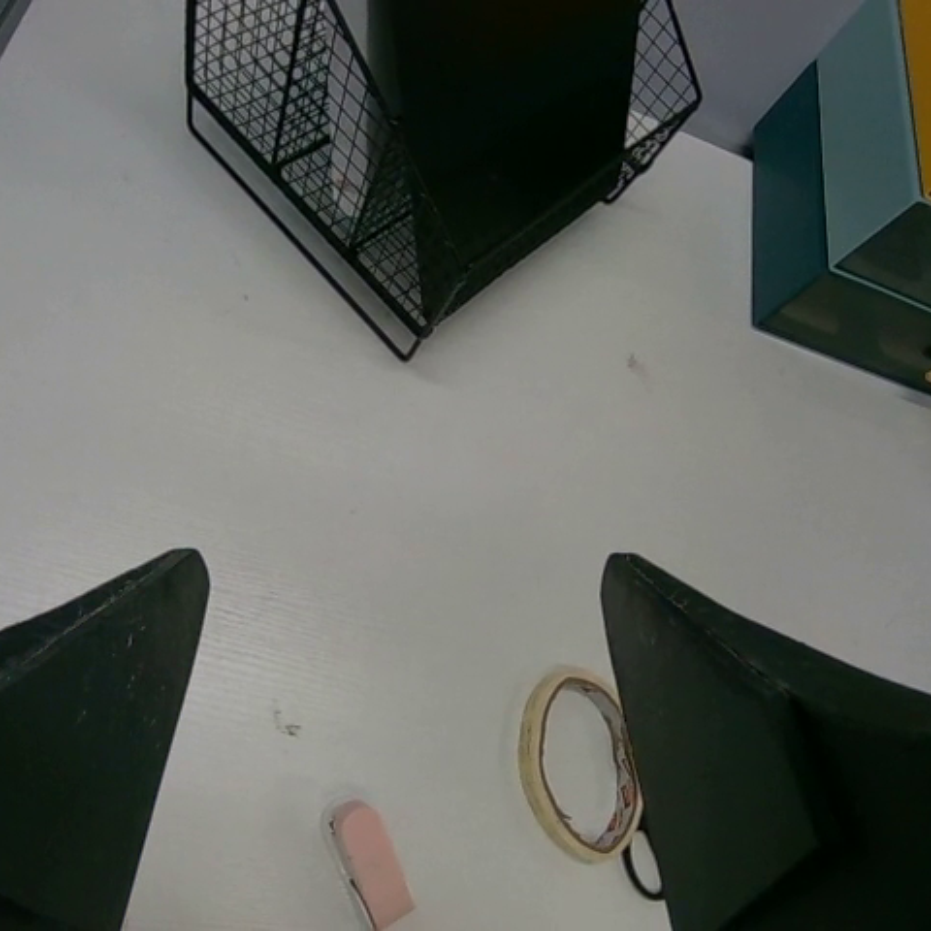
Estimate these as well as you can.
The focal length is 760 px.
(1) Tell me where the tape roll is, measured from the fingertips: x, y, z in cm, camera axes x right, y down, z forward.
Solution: [9.2, 16.8, 30.2]
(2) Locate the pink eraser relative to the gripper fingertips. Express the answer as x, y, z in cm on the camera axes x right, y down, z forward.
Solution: [-2.6, 17.3, 22.3]
